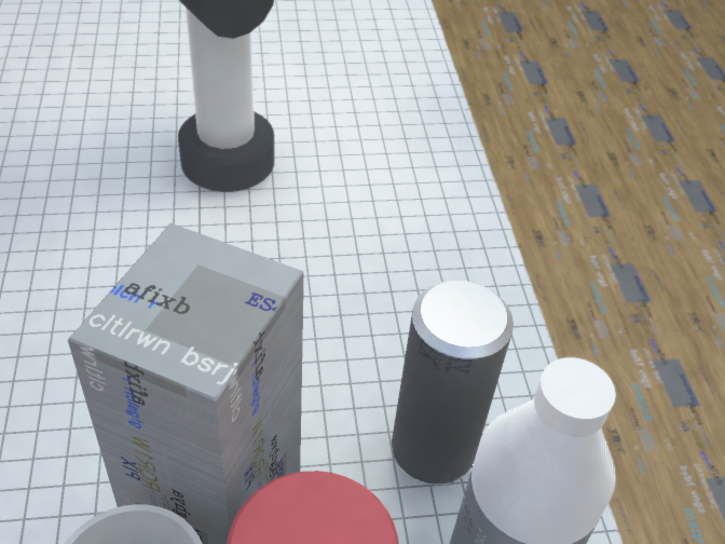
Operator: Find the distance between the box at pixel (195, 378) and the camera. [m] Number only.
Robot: 0.331
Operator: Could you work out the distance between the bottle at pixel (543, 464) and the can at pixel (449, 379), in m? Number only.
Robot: 0.096
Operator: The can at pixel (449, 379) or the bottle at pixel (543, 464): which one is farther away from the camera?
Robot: can
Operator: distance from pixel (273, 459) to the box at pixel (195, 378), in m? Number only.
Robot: 0.116
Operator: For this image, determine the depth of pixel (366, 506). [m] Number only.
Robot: 0.362
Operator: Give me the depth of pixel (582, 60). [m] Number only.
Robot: 2.518
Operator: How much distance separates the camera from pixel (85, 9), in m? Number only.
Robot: 0.875
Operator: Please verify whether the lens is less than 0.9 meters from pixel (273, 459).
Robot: Yep.
